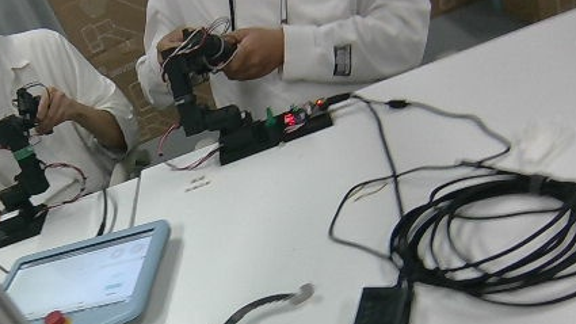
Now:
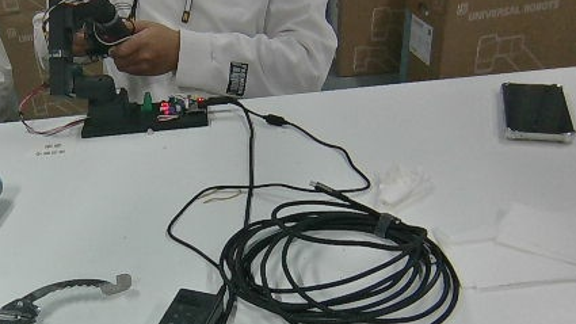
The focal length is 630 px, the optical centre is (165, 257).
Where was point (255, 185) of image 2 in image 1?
[398, 173]
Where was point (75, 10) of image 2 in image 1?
[188, 56]
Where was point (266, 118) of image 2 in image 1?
[388, 104]
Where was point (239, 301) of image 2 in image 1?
[417, 287]
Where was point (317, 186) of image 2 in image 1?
[461, 161]
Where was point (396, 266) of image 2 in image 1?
[560, 224]
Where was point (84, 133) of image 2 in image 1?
[222, 160]
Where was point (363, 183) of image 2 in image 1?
[503, 147]
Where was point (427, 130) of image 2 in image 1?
[553, 77]
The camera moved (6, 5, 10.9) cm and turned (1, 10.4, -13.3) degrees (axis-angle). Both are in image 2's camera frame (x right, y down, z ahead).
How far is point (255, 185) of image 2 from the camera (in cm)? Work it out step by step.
Match in image 1: (398, 173)
Lens distortion: small
Corrected for the turn = (398, 173) rotated by (-1, -10.4, 13.3) degrees = (287, 228)
Shift in y = 228 − 185 = 43 px
Pixels from centre = 228 − 257 = -29 px
Depth = (focal length × move down − pixels from centre × move ahead) ÷ shift = (630 × 5 − (-29) × 10.9) ÷ 43 = (3150 − (-316.1)) ÷ 43 = 3466.1 ÷ 43 = 80.6 cm
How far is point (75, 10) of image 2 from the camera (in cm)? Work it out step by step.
Match in image 1: (188, 56)
Lens distortion: small
Corrected for the turn = (188, 56) rotated by (-1, -10.4, 13.3) degrees = (119, 65)
Shift in y = 65 − 10 = 55 px
Pixels from centre = 65 − 257 = -192 px
Depth = (focal length × move down − pixels from centre × move ahead) ÷ shift = (630 × 5 − (-192) × 10.9) ÷ 55 = (3150 − (-2092.8)) ÷ 55 = 5242.8 ÷ 55 = 95.3 cm
